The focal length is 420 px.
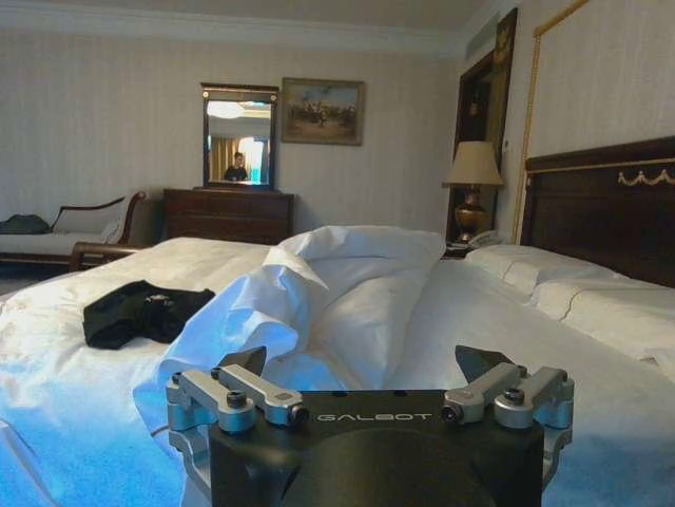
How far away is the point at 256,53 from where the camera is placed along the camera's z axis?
3.94m

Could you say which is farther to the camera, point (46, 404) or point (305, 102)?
point (305, 102)

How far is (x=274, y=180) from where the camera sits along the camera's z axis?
4146 mm

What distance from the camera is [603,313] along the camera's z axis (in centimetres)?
115.7

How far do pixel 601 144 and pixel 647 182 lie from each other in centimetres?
41.9

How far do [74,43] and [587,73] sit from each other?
4308mm

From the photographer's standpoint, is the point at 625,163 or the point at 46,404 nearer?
the point at 46,404

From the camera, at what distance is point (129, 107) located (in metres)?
3.99

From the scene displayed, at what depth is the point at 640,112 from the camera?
169.0 centimetres

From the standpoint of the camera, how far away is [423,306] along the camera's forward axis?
4.572 ft

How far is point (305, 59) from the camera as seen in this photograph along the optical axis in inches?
155.98

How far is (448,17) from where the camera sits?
362.4 centimetres

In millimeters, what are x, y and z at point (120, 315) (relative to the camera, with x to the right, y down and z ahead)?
(-467, 119, 884)

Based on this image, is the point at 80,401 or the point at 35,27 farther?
the point at 35,27

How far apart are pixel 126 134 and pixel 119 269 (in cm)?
309.8

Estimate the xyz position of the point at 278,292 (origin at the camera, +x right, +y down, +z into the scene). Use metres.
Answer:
(-0.081, 0.044, 0.558)

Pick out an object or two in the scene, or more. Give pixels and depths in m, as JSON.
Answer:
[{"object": "T-shirt", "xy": [142, 313], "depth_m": 0.918}]

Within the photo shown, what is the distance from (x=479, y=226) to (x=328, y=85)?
2105mm
